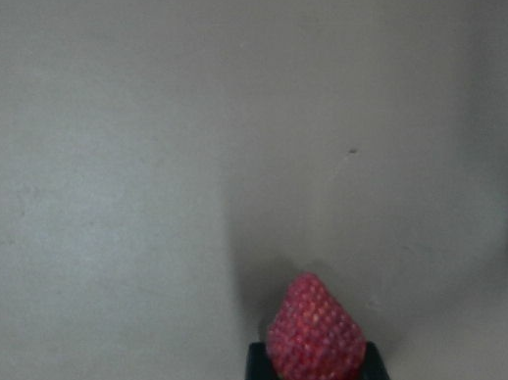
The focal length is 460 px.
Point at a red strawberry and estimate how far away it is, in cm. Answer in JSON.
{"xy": [316, 344], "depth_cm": 13.1}
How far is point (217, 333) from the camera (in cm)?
15.8
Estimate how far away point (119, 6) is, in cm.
12.9
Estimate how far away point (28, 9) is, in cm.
12.8
